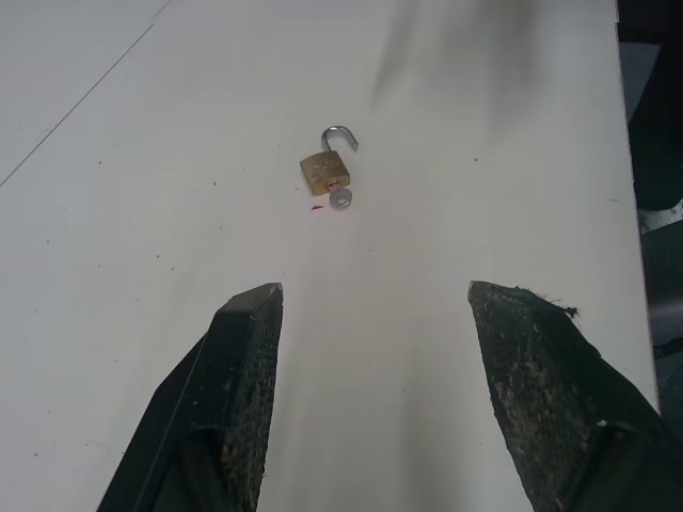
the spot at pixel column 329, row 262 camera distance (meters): 0.212
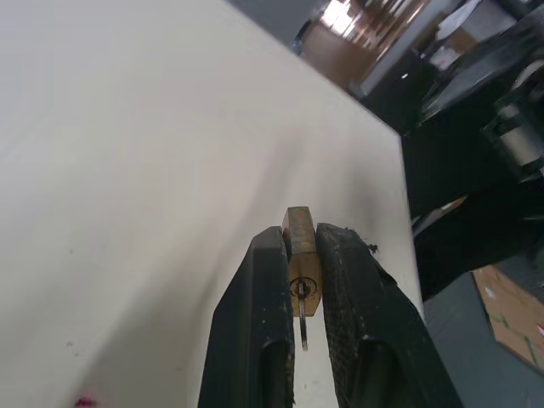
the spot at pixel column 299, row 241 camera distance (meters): 0.093
